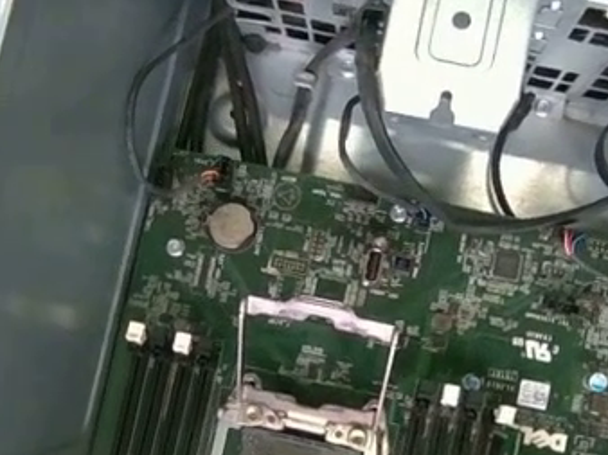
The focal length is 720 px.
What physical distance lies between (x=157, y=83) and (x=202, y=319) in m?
0.104

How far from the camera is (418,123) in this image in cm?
24.7

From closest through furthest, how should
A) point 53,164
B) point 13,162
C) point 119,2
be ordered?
point 13,162 < point 53,164 < point 119,2

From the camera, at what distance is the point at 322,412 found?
29.8 centimetres

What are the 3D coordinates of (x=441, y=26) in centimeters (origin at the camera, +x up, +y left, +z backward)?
(6.8, -4.7, -24.5)

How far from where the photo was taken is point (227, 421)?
12.16 inches

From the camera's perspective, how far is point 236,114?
1.117 feet

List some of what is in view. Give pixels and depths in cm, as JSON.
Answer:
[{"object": "cpu cover", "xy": [319, 344], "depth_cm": 31.2}]

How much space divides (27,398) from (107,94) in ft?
0.373

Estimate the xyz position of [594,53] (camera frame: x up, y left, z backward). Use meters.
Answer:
(0.069, -0.115, -0.281)

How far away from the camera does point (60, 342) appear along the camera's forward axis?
27.2 cm

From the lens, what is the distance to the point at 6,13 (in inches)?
7.32

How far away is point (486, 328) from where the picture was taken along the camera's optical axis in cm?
30.7

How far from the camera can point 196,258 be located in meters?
0.324

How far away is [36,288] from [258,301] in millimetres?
99

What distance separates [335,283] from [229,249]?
4.9cm

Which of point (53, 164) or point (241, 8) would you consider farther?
point (241, 8)

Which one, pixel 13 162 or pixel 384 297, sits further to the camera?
pixel 384 297
